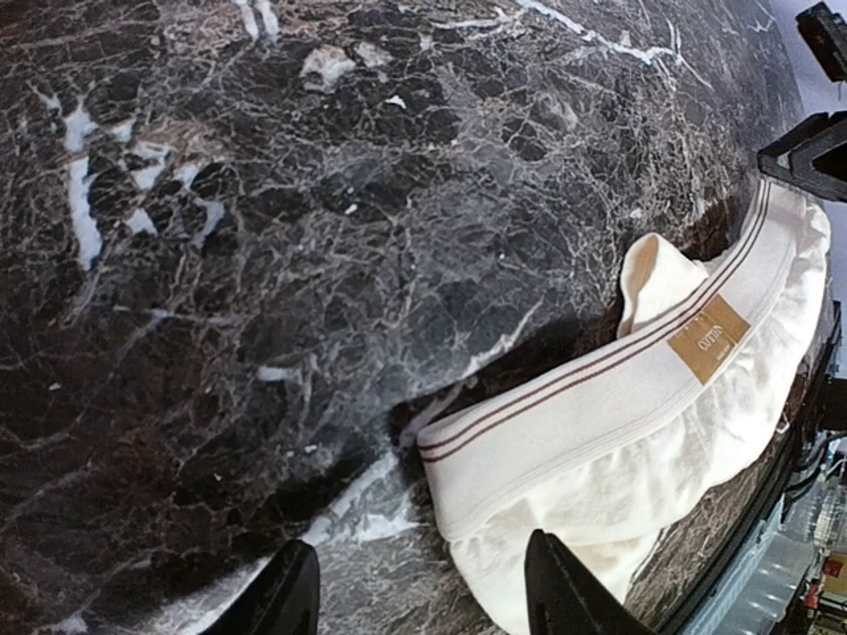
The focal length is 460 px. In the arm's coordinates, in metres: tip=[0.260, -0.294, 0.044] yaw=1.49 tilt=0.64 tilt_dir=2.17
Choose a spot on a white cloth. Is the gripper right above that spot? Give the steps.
White cloth: at (598, 453)
Going straight down, the gripper lands at: (365, 509)
Error right in the picture ≈ 0.068 m
Error up in the picture ≈ 0.010 m
Picture right, in the arm's axes = (cos(yaw), sin(yaw)) = (cos(1.49), sin(1.49)) = (0.081, 0.997)
Picture up, in the arm's axes = (-sin(yaw), cos(yaw)) = (-0.997, 0.081)
Move = error right × picture right + error up × picture up = 0.068 × (0.081, 0.997) + 0.010 × (-0.997, 0.081) = (-0.004, 0.069) m
New position = tip + move = (0.260, -0.294) + (-0.004, 0.069) = (0.256, -0.225) m
Distance to move = √((-0.004)² + 0.069²) = 0.069 m
Lined up (within 0.02 m)? 0.069 ≥ 0.02, so no
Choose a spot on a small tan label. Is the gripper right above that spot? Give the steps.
Small tan label: at (704, 343)
Going straight down, the gripper lands at: (365, 509)
Error right in the picture ≈ 0.141 m
Error up in the picture ≈ 0.040 m
Picture right, in the arm's axes = (cos(yaw), sin(yaw)) = (cos(1.49), sin(1.49)) = (0.081, 0.997)
Picture up, in the arm's axes = (-sin(yaw), cos(yaw)) = (-0.997, 0.081)
Move = error right × picture right + error up × picture up = 0.141 × (0.081, 0.997) + 0.040 × (-0.997, 0.081) = (-0.028, 0.144) m
New position = tip + move = (0.260, -0.294) + (-0.028, 0.144) = (0.232, -0.150) m
Distance to move = √((-0.028)² + 0.144²) = 0.147 m
Lined up (within 0.02 m)? 0.147 ≥ 0.02, so no
